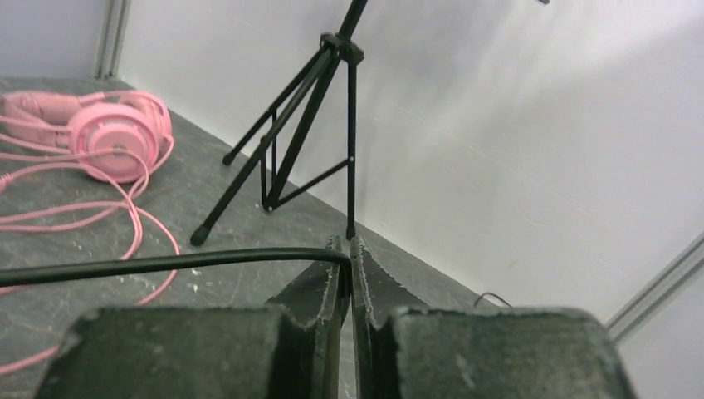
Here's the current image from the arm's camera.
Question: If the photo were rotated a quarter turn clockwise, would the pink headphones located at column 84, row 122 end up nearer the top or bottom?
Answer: top

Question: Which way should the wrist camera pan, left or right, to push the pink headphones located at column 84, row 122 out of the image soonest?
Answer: right

